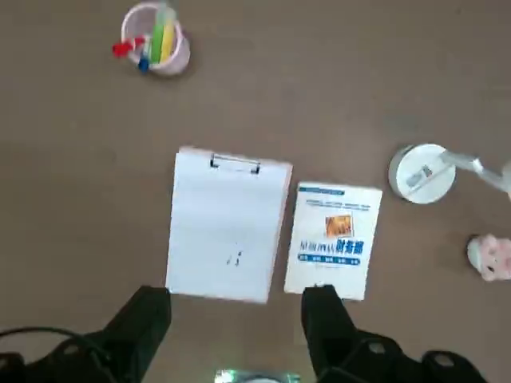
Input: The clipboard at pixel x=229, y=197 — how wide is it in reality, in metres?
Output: Approximately 0.222 m
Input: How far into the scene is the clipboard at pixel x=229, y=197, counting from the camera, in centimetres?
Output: Approximately 61.4 cm
